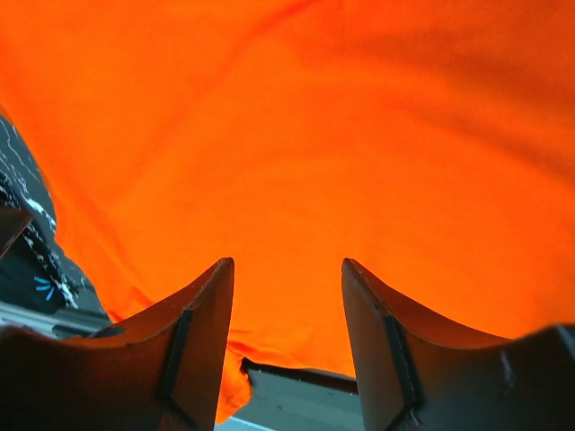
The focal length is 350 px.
The distance from the camera to the spot at (155, 389) is 6 centimeters.
Along the camera's viewing axis, the spot at (485, 183) is 20 centimeters out.
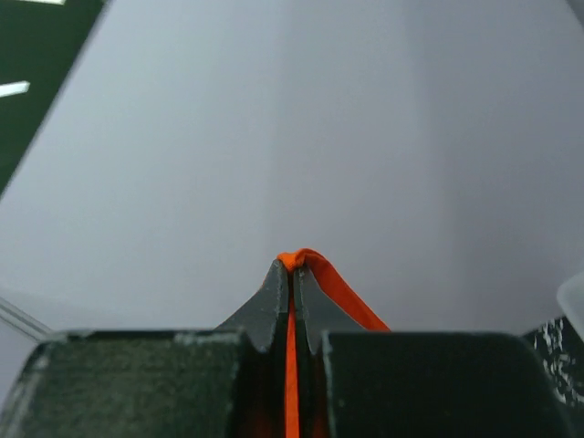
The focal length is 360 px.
The distance from the camera to the spot at (291, 218) is 64 centimeters.
Along the camera's viewing axis, the spot at (219, 97) is 54 centimeters out.
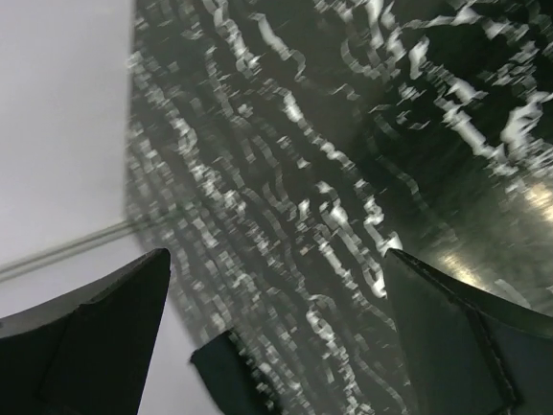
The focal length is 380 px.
The distance from the camera to the spot at (385, 175) is 30 centimeters.
Along the camera's viewing axis, the spot at (119, 313) is 10 centimeters out.
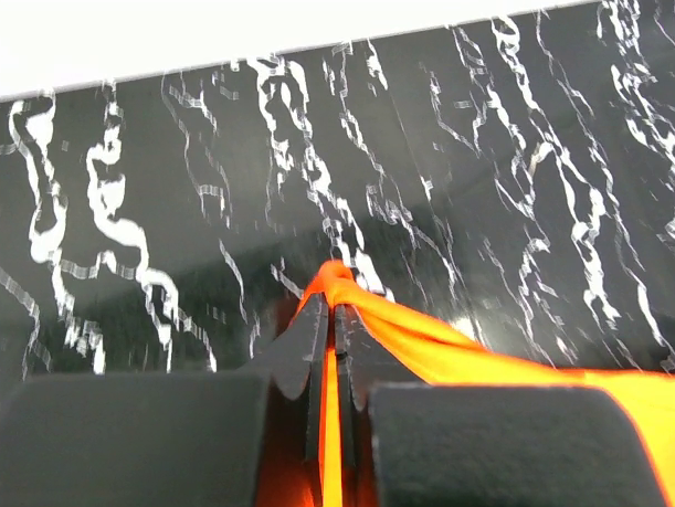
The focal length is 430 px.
The distance from the camera to the spot at (513, 223) is 35 centimeters.
Along the camera's viewing axis, the spot at (97, 360) is 26 centimeters out.
